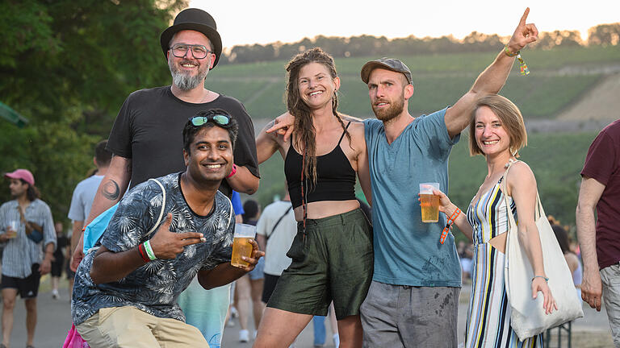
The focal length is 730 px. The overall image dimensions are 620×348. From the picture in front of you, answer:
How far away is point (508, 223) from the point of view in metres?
4.07

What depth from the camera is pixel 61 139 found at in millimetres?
27203

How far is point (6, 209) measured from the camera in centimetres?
990

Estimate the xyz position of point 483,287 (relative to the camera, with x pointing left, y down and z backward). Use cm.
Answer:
(-98, 64, -412)

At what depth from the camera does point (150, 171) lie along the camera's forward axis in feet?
14.5

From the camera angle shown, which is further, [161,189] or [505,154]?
[505,154]

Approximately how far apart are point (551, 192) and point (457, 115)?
58.1m

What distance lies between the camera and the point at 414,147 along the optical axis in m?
4.51

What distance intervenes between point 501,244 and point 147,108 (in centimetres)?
230

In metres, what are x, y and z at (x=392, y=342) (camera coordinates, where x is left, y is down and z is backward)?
(-0.50, 1.03, -4.44)

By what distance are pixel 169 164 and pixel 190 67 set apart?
0.67 metres

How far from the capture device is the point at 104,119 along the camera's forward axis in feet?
99.6

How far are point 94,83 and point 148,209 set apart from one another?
13.6 meters

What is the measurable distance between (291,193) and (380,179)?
0.62 meters

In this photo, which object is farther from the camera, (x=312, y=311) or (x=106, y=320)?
(x=312, y=311)

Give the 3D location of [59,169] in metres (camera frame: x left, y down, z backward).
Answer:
(8.81, -0.16, -25.61)

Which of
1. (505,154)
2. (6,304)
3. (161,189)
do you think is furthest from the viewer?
(6,304)

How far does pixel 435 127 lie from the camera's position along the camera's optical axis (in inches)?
177

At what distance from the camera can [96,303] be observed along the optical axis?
3.73 metres

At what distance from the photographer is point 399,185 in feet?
14.7

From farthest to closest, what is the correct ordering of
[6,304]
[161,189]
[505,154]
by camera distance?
[6,304] → [505,154] → [161,189]

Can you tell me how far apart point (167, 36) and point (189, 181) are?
1.44m
